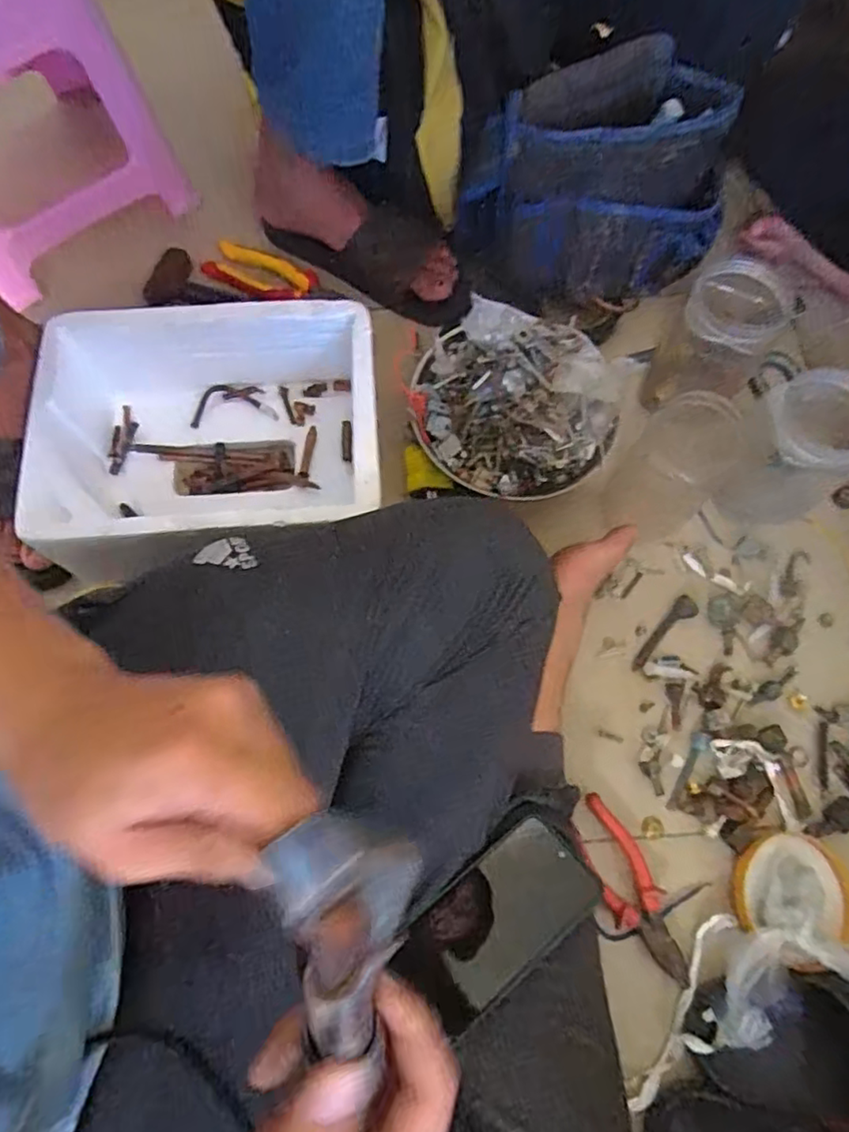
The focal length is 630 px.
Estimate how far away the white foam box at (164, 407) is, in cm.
61.1
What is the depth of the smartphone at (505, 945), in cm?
43.9
